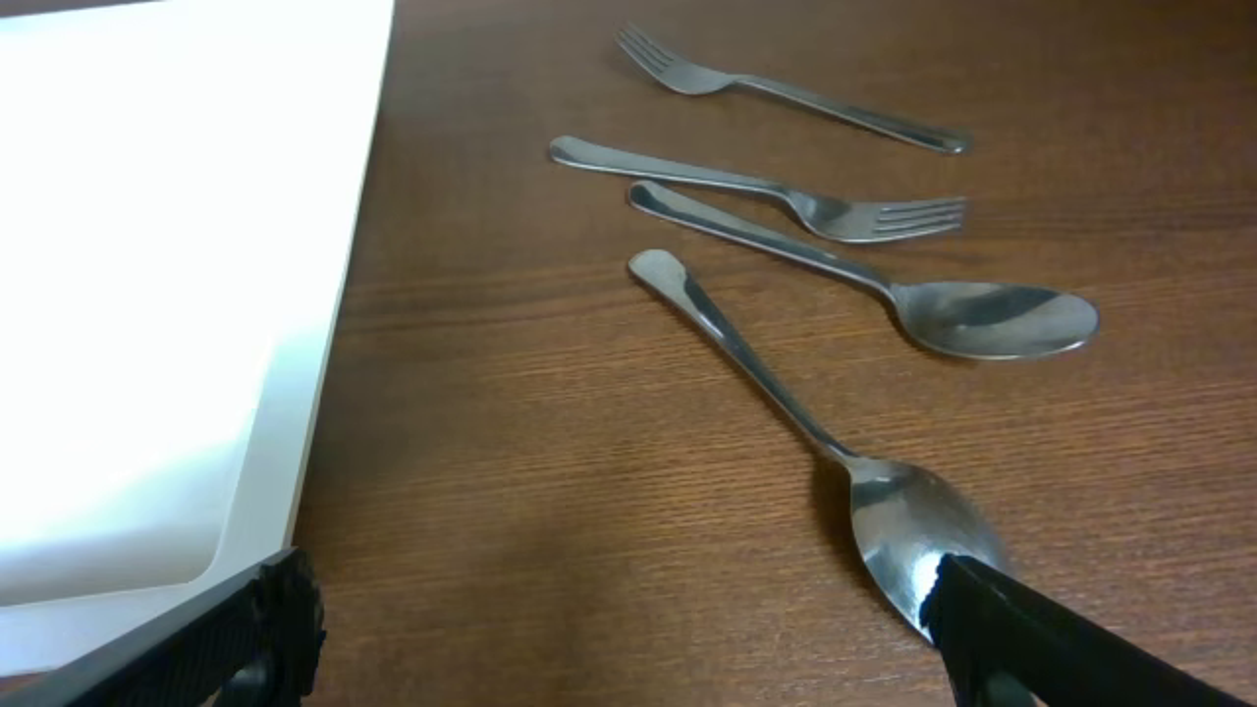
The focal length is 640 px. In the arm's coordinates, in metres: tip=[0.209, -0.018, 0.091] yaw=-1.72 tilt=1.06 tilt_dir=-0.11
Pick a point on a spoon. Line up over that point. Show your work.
Spoon: pixel (975, 321)
Where the gripper would land: (645, 692)
Gap right in the image ≈ 0.122 m
Gap up in the image ≈ 0.121 m
Image right, in the arm's axes = (cos(yaw), sin(yaw)) = (cos(-1.72), sin(-1.72)) = (-0.149, -0.989)
Image up, in the arm's axes = (-sin(yaw), cos(yaw)) = (0.989, -0.149)
Move = gap right × image right + gap up × image up = 0.122 × (-0.149, -0.989) + 0.121 × (0.989, -0.149) = (0.101, -0.139) m
Target = tip + move = (0.209, -0.018) + (0.101, -0.139) = (0.310, -0.157) m
Length of the move = √(0.101² + (-0.139)²) = 0.172 m
Already lined up (within 0.02 m)? 0.172 ≥ 0.02, so no
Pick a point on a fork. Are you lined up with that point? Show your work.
Fork: pixel (692, 79)
Where the gripper would land: (645, 692)
Gap right in the image ≈ 0.028 m
Gap up in the image ≈ 0.297 m
Image right, in the arm's axes = (cos(yaw), sin(yaw)) = (cos(-1.72), sin(-1.72)) = (-0.149, -0.989)
Image up, in the arm's axes = (-sin(yaw), cos(yaw)) = (0.989, -0.149)
Move = gap right × image right + gap up × image up = 0.028 × (-0.149, -0.989) + 0.297 × (0.989, -0.149) = (0.290, -0.072) m
Target = tip + move = (0.209, -0.018) + (0.290, -0.072) = (0.499, -0.090) m
Length of the move = √(0.290² + (-0.072)²) = 0.299 m
Lined up (within 0.02 m)? 0.299 ≥ 0.02, so no
